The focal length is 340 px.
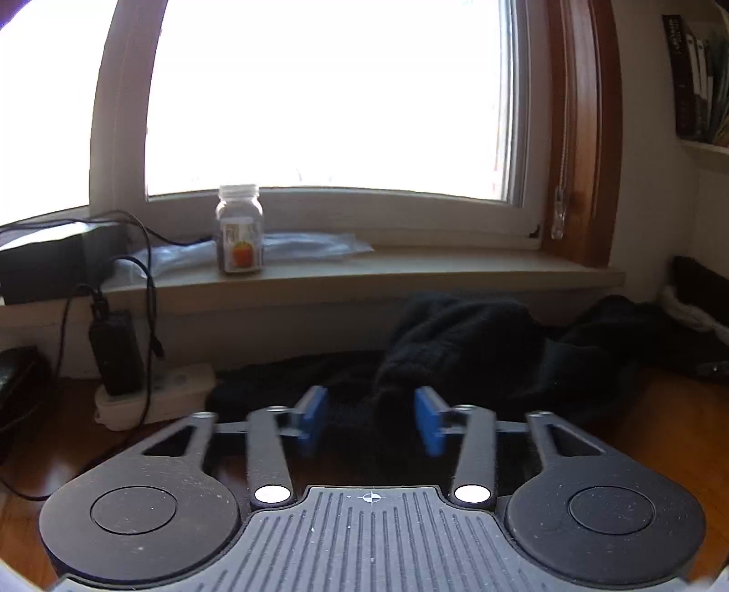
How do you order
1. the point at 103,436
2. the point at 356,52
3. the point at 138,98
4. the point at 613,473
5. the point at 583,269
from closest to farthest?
the point at 613,473 < the point at 103,436 < the point at 138,98 < the point at 356,52 < the point at 583,269

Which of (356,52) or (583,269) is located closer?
(356,52)

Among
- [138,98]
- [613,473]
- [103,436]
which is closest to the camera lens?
[613,473]

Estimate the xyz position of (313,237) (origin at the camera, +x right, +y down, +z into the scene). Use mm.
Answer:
(-68, -84, 366)

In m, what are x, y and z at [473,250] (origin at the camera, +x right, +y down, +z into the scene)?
(0.149, -0.094, 0.491)

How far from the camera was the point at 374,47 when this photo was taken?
1.236ft

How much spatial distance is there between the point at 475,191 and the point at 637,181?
368mm

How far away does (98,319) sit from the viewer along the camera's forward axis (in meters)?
0.218

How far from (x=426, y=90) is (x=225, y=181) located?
0.319 m

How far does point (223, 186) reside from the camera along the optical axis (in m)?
0.286

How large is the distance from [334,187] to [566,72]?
480 millimetres

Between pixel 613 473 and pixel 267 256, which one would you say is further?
pixel 267 256

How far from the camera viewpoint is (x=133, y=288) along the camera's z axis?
0.792ft

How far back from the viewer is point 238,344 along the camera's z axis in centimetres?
32.9

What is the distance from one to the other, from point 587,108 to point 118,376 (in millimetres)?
733

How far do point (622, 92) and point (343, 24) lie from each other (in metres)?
0.491

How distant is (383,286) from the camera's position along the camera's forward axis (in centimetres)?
33.0

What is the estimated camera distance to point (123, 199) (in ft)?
1.056

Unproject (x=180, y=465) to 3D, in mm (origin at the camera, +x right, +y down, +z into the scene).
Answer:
(-44, 35, 62)

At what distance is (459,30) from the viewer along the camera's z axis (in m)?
0.398

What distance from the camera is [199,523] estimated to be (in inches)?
1.85

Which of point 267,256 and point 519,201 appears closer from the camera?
point 267,256

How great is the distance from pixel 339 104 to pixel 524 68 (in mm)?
348
